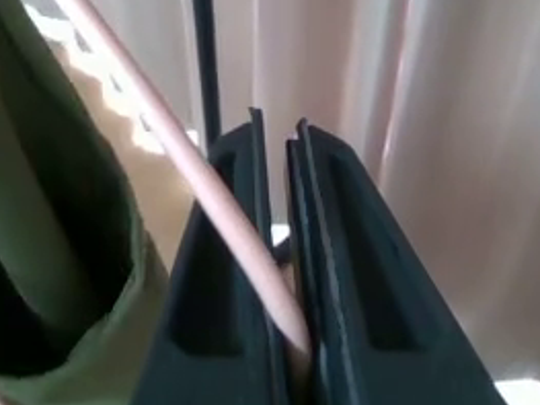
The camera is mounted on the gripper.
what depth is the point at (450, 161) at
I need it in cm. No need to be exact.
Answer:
86 centimeters
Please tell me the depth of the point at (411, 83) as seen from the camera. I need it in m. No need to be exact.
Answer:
0.82 meters
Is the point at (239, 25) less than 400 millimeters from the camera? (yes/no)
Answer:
no
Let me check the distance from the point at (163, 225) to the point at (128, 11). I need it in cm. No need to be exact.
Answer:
44 centimeters
